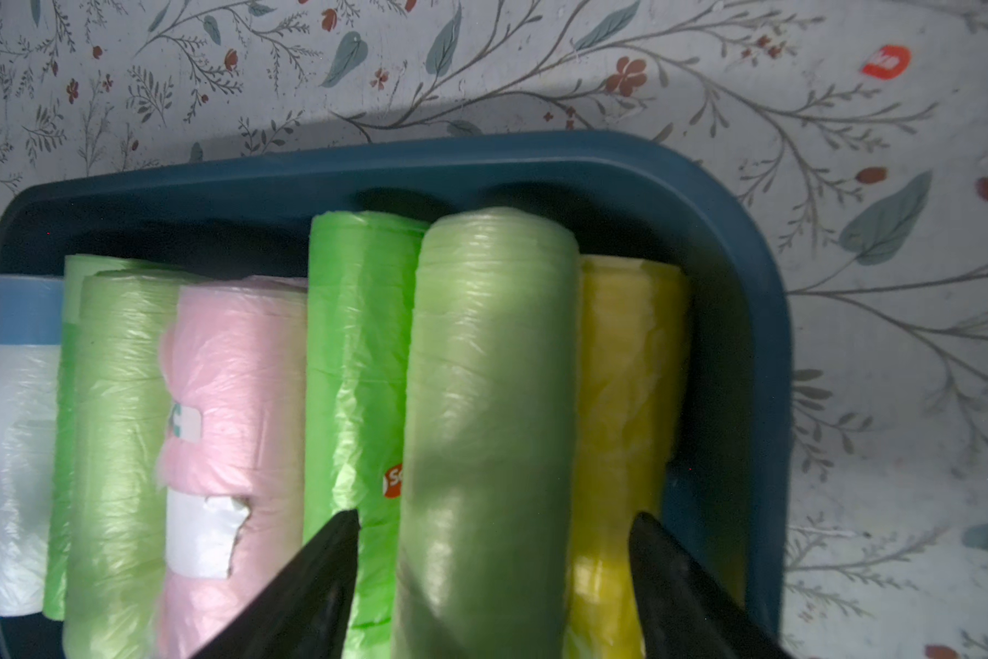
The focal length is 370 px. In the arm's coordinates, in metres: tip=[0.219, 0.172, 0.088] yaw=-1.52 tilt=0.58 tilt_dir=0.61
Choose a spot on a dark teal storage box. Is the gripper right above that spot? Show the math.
Dark teal storage box: at (221, 218)
Spot straight below the gripper: (498, 534)
Error right in the image ≈ -0.150 m
Error up in the image ≈ 0.099 m
Image right, in the arm's axes = (cos(yaw), sin(yaw)) = (cos(-1.52), sin(-1.52)) = (0.051, -0.999)
Image up, in the arm's axes = (-sin(yaw), cos(yaw)) = (0.999, 0.051)
Move = error right × image right + error up × image up = -0.150 × (0.051, -0.999) + 0.099 × (0.999, 0.051) = (0.091, 0.155) m
New position = tip + move = (0.219, 0.172) + (0.091, 0.155) = (0.310, 0.327) m
Distance to move = √(0.091² + 0.155²) = 0.180 m
Lined up (within 0.02 m)? 0.180 ≥ 0.02, so no
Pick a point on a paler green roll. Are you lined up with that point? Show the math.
Paler green roll: at (488, 458)
Spot straight below the gripper: (498, 534)
Error right in the image ≈ 0.001 m
Error up in the image ≈ 0.021 m
Image right, in the arm's axes = (cos(yaw), sin(yaw)) = (cos(-1.52), sin(-1.52)) = (0.051, -0.999)
Image up, in the arm's axes = (-sin(yaw), cos(yaw)) = (0.999, 0.051)
Move = error right × image right + error up × image up = 0.001 × (0.051, -0.999) + 0.021 × (0.999, 0.051) = (0.021, 0.000) m
New position = tip + move = (0.219, 0.172) + (0.021, 0.000) = (0.240, 0.172) m
Distance to move = √(0.021² + 0.000²) = 0.021 m
Lined up (within 0.02 m)? 0.021 ≥ 0.02, so no
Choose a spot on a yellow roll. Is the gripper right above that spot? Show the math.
Yellow roll: at (634, 294)
Spot straight below the gripper: (498, 534)
Error right in the image ≈ 0.033 m
Error up in the image ≈ 0.059 m
Image right, in the arm's axes = (cos(yaw), sin(yaw)) = (cos(-1.52), sin(-1.52)) = (0.051, -0.999)
Image up, in the arm's axes = (-sin(yaw), cos(yaw)) = (0.999, 0.051)
Move = error right × image right + error up × image up = 0.033 × (0.051, -0.999) + 0.059 × (0.999, 0.051) = (0.061, -0.030) m
New position = tip + move = (0.219, 0.172) + (0.061, -0.030) = (0.280, 0.142) m
Distance to move = √(0.061² + (-0.030)²) = 0.068 m
Lined up (within 0.02 m)? 0.068 ≥ 0.02, so no
